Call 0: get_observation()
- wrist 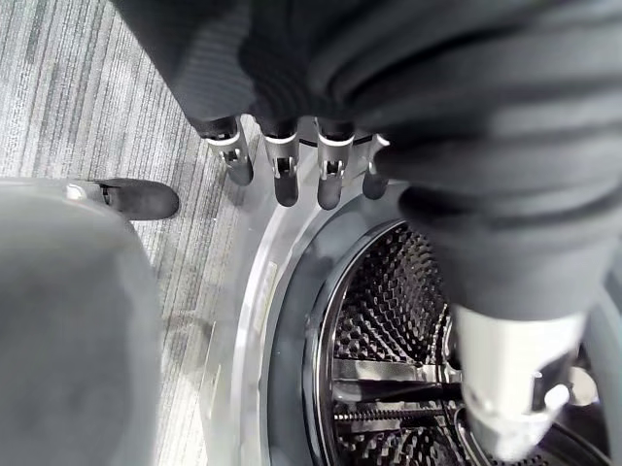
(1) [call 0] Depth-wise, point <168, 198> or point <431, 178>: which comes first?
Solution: point <431, 178>
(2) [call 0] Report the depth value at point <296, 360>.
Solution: 357 mm
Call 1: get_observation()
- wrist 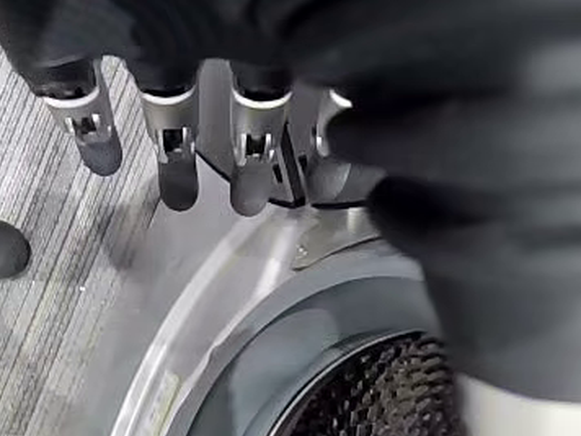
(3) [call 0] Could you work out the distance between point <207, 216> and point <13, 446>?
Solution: 446 mm
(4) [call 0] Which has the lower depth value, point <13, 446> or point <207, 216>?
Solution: point <13, 446>
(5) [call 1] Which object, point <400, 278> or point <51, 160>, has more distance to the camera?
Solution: point <51, 160>
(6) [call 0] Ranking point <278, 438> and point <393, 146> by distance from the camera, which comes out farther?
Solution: point <278, 438>
